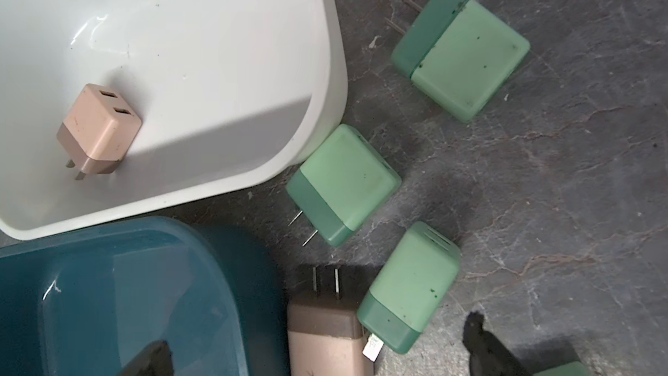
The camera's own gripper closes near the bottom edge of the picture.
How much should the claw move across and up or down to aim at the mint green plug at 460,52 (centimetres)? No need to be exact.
right: 6 cm; up: 5 cm
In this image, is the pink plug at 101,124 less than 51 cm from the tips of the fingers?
yes
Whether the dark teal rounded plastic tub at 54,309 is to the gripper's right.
no
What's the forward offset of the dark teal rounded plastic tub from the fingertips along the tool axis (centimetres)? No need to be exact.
about 16 cm
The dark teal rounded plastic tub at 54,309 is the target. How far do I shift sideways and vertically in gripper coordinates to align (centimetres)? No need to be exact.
left: 22 cm; down: 15 cm
